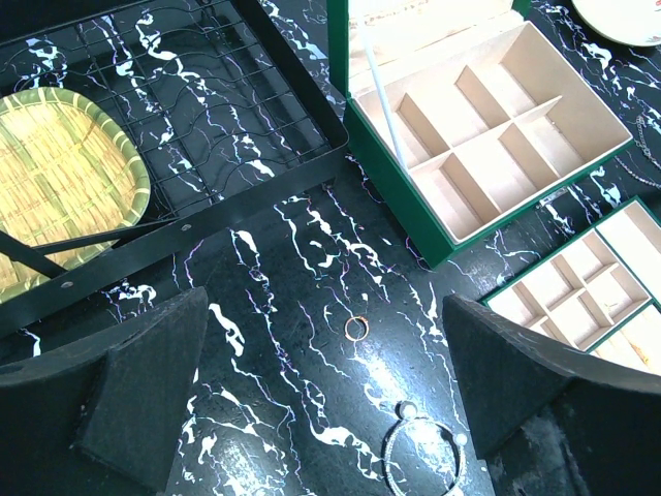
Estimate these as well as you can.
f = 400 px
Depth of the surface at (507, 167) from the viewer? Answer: 427 mm.
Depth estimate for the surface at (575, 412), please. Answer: 71 mm.
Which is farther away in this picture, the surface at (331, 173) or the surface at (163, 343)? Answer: The surface at (331, 173).
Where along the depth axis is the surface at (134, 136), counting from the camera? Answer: 401 mm.
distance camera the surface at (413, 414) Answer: 342 mm.
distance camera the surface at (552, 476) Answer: 78 mm.
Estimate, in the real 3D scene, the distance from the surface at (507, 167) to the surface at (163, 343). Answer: 411 mm.
